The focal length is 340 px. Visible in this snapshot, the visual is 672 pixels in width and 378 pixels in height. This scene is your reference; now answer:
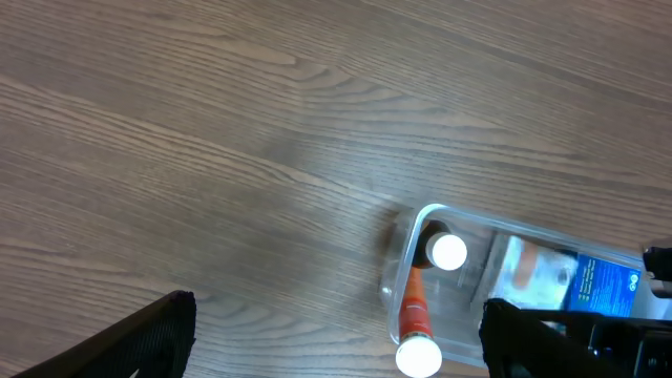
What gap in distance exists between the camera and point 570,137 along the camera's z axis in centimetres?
41.7

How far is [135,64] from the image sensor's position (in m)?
0.374

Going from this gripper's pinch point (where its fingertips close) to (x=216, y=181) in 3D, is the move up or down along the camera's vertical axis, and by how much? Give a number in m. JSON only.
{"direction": "up", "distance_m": 0.044}

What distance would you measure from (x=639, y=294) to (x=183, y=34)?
0.595 metres

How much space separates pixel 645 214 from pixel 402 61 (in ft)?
1.181

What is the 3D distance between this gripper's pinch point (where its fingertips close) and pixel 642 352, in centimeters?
24.3

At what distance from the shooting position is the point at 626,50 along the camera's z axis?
425 millimetres

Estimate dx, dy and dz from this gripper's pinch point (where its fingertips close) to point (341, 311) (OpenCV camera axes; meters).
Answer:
(0.006, 0.105, 0.293)

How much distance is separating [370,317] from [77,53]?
17.27 inches

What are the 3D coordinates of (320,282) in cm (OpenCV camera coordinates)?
(-1.9, 10.5, 38.7)

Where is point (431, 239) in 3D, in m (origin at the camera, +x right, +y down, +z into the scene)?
(0.080, 0.043, 0.292)

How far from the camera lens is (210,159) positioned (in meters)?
0.379

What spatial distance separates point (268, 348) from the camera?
38.1 cm

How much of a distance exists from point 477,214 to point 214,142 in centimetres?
31.4

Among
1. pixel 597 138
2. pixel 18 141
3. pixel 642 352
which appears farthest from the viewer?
pixel 597 138

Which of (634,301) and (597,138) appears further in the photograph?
(597,138)

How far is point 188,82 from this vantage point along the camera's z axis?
379mm

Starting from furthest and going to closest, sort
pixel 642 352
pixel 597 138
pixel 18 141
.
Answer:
pixel 597 138 → pixel 18 141 → pixel 642 352

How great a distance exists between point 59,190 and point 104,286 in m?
0.114

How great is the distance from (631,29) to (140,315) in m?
0.589

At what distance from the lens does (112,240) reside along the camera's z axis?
369mm

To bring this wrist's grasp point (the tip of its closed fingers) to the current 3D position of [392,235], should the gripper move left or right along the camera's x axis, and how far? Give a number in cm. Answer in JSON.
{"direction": "right", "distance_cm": 6.4}

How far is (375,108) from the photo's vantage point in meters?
0.396

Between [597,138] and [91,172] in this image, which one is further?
[597,138]

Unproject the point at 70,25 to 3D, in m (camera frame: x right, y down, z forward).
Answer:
(-0.292, -0.180, 0.370)

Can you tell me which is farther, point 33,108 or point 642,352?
point 33,108

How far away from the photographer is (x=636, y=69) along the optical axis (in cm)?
42.6
